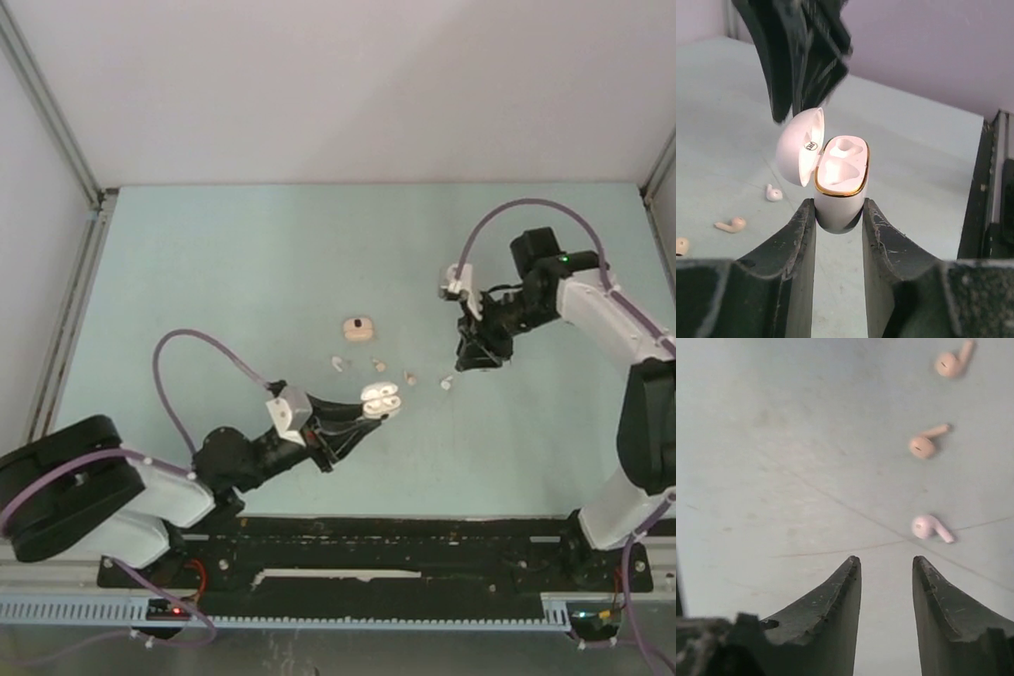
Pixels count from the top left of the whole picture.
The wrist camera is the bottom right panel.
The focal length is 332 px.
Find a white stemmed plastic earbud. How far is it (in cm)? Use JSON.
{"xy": [930, 528], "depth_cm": 24.3}
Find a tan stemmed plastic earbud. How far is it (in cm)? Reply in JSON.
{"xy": [925, 443], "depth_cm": 23.3}
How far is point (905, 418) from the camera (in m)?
0.24
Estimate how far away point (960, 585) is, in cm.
24.5
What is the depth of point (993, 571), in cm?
24.0
